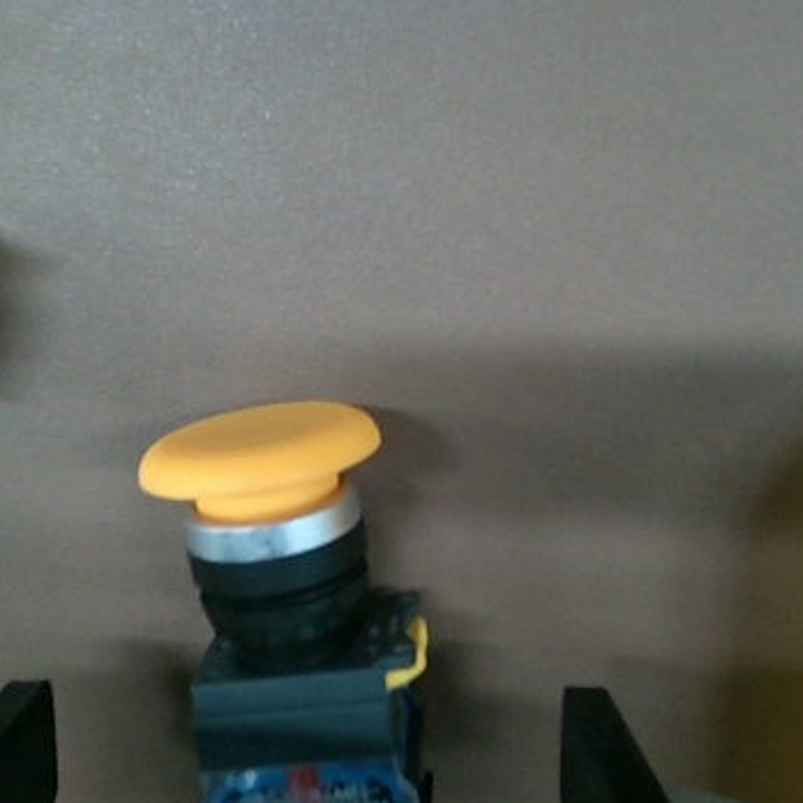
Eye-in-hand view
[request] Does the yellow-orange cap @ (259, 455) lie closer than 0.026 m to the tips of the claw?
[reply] no
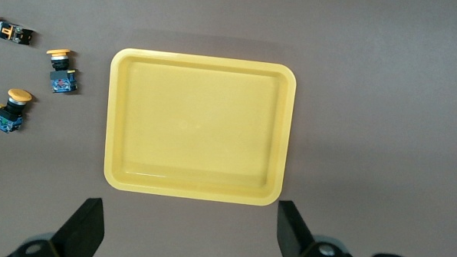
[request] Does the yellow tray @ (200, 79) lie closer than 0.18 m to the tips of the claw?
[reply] no
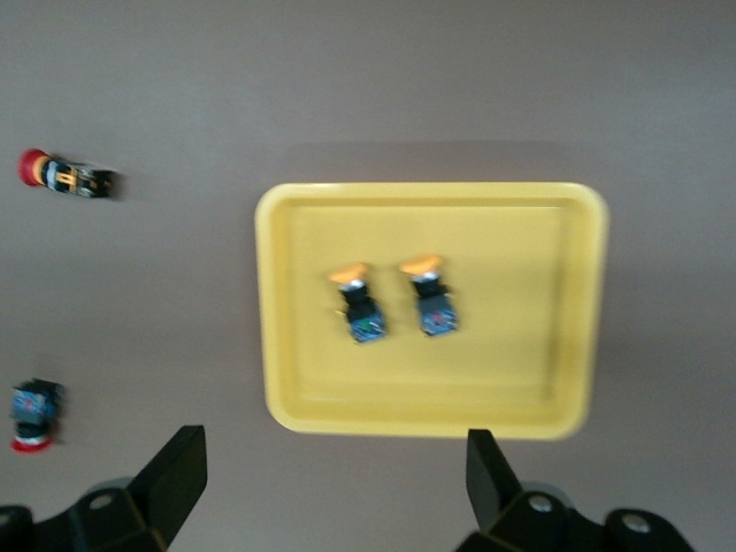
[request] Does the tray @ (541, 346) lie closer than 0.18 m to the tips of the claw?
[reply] no
